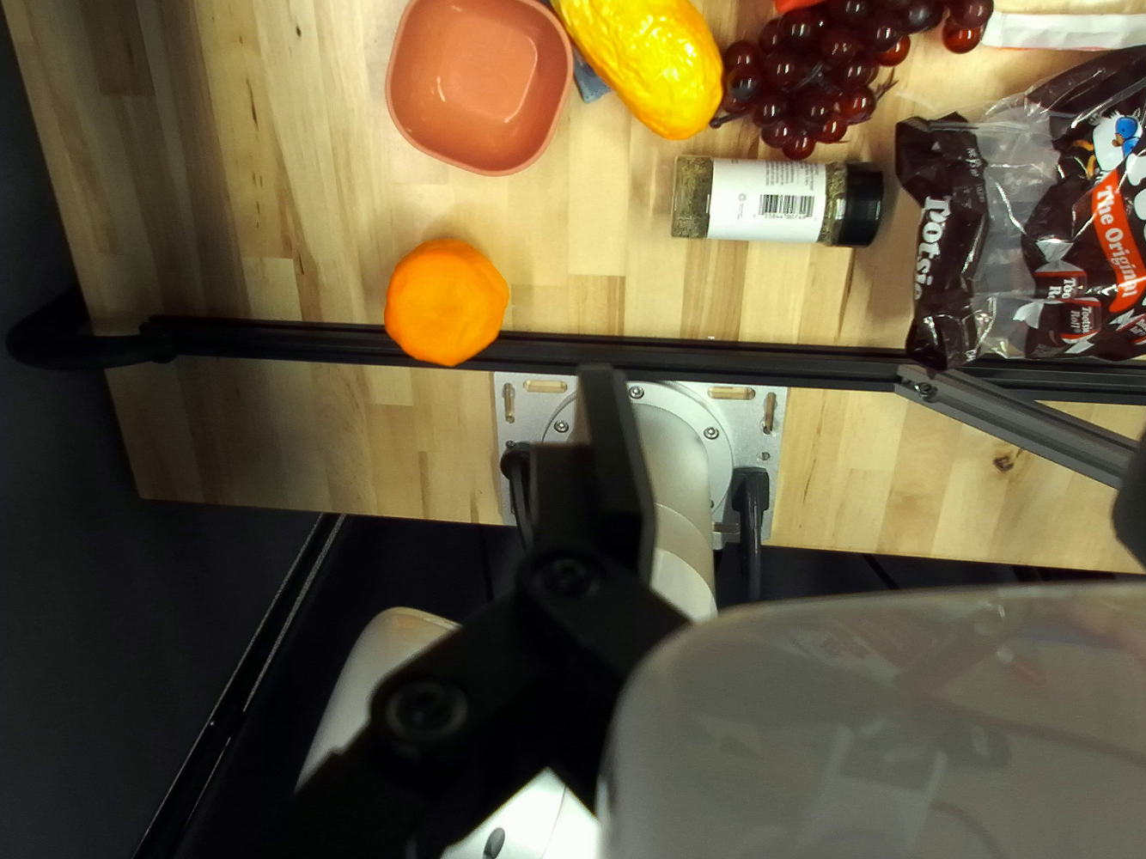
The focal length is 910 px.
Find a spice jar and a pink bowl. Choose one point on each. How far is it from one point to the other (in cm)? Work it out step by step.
Spice jar: pixel (746, 200), depth ≈ 47.3 cm
Pink bowl: pixel (483, 48), depth ≈ 48.9 cm
Offset in the image plane ≈ 16.1 cm
Depth offset = 48.9 - 47.3 = 1.6 cm
Distance = √(offset in the image plane² + depth offset²) = √(16.1² + 1.6²) = 16.2 cm
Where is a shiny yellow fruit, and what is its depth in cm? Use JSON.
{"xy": [637, 29], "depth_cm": 43.7}
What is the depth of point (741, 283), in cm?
54.4
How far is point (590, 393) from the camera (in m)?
0.131
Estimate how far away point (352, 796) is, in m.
0.087
